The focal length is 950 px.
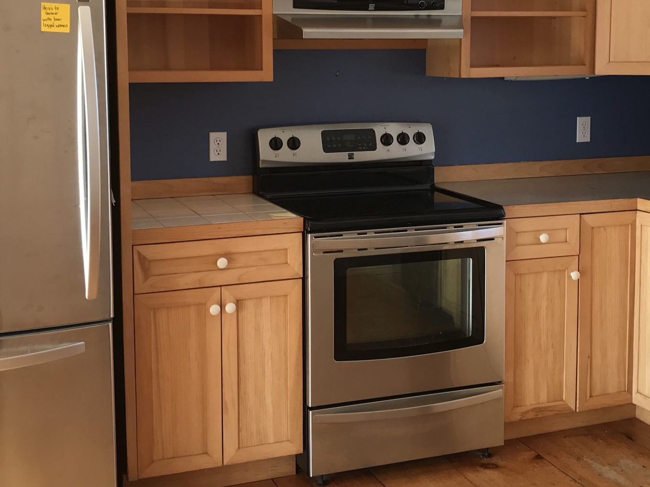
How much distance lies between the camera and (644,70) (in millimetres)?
3588

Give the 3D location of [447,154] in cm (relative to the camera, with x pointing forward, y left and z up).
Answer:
(389, -51, 37)

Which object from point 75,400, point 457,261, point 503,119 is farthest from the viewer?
point 503,119

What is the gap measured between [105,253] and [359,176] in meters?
1.25

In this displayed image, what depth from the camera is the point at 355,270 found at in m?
3.15

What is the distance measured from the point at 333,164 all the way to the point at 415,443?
1.07 metres

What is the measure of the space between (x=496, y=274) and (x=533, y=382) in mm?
469

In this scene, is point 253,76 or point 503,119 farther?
point 503,119

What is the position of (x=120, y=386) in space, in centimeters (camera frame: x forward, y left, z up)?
(305, 64, -45)

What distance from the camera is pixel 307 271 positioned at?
3115 millimetres

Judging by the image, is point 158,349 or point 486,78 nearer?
point 158,349

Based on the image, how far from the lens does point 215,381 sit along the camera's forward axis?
3.12m

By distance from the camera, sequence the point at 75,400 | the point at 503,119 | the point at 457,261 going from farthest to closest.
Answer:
the point at 503,119 > the point at 457,261 > the point at 75,400

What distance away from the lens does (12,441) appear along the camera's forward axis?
8.89 feet

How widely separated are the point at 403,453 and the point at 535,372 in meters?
0.59

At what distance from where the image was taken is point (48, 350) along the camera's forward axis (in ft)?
8.82

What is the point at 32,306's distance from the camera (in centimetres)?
266

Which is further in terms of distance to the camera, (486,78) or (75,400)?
(486,78)

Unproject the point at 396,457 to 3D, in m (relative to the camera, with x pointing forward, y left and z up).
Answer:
(3.29, -0.24, -0.72)

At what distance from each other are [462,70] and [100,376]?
1.73 meters

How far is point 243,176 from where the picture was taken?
3.60 metres

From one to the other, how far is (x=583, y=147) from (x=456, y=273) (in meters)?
1.18

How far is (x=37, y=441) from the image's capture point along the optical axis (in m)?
2.74
